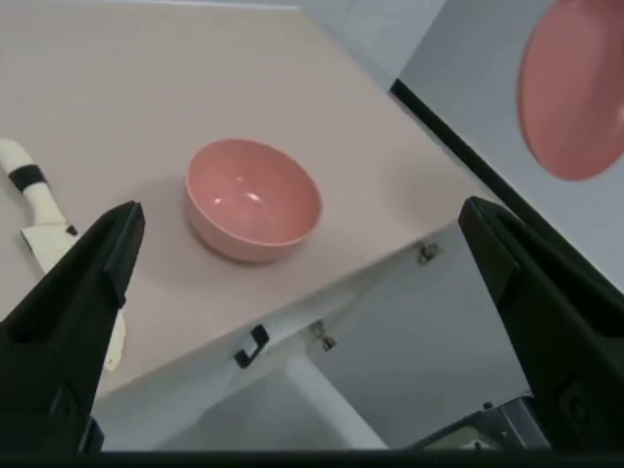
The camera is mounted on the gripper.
(1) From the camera, how far is point (x=312, y=430), in cm?
Solution: 117.3 cm
(2) Is point (x=566, y=393) further back in the scene than point (x=412, y=421)? Answer yes or no.
Solution: no
(3) Point (x=300, y=434) vs point (x=26, y=226), which is nearer the lens?
Solution: point (x=26, y=226)
(4) distance point (x=300, y=434) and point (x=47, y=326)
Report lengths in cm.
Solution: 119.5 cm
(5) how far away is point (x=26, y=226) from point (x=412, y=421)
Report lengths in cm.
Solution: 95.1 cm
(6) How far away does point (x=211, y=144) sit from the point where this was shot, in cm?
Solution: 45.3 cm
(7) What's the camera depth reading for point (x=47, y=326), in cm?
Solution: 8.1 cm
